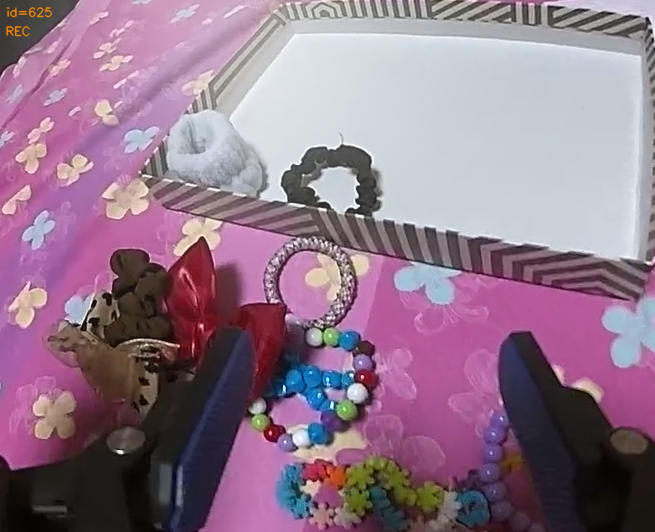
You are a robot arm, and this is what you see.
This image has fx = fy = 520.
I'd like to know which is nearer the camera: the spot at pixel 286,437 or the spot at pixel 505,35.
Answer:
spot at pixel 286,437
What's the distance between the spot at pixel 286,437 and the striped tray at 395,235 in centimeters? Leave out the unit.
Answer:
11.8
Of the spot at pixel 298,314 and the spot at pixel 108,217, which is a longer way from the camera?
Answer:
spot at pixel 108,217
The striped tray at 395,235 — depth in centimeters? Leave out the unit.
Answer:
26.7
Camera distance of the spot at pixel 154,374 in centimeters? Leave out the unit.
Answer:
23.9
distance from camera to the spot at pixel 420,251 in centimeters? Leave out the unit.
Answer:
27.3
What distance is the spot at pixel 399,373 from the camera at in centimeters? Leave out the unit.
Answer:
25.3
